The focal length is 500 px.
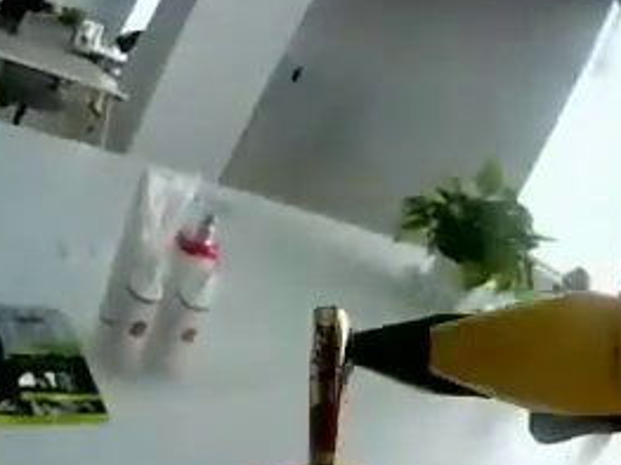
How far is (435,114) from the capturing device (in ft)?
9.44

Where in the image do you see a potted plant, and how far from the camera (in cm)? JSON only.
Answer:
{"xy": [478, 230], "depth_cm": 111.7}

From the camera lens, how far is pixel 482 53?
2749 millimetres

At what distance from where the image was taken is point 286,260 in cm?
101.8

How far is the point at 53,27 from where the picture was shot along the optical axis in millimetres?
2924

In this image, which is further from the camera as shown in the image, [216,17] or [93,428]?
[216,17]

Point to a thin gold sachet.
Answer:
(324,381)

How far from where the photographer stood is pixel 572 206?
230.2 cm

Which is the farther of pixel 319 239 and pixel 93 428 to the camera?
pixel 319 239

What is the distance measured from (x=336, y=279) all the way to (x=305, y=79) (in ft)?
9.30

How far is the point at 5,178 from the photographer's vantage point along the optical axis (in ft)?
2.29

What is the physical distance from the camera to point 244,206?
126.0 cm

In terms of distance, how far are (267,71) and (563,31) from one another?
1.79m

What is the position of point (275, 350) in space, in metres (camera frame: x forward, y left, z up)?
(0.629, 0.046, -0.151)

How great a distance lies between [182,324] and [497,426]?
1.731ft

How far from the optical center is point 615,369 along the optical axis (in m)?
0.10

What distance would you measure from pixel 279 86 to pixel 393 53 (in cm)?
99.2

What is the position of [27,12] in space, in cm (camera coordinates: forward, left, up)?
(276.3, 193.1, 150.0)

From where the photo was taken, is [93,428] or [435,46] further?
[435,46]
